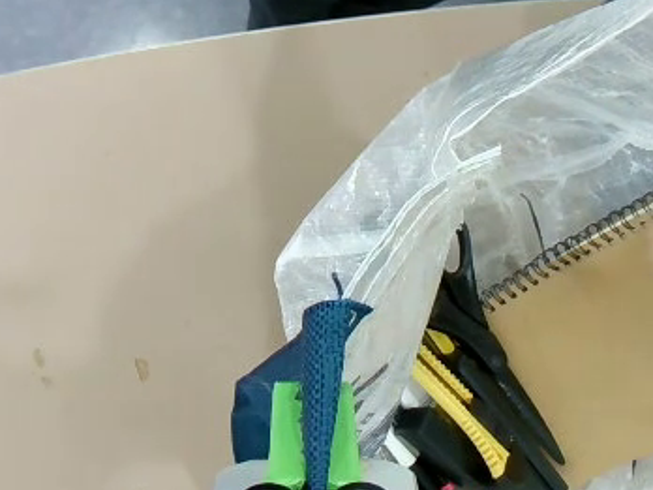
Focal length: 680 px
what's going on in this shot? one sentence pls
A gripper is holding some blue mesh fabric over a beige table, beside a translucent plastic bag, a spiral notebook, scissors and a yellow cutter.
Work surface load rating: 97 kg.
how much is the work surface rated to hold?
97 kg
How far back from the lens is the notebook seen at <603, 335> in cm? A rough figure will do.
Roughly 34 cm.
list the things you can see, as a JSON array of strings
["table", "translucent plastic bag", "blue mesh fabric", "spiral notebook", "black-handled scissors", "yellow cutter", "gripper fingers"]
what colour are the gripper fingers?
bright green
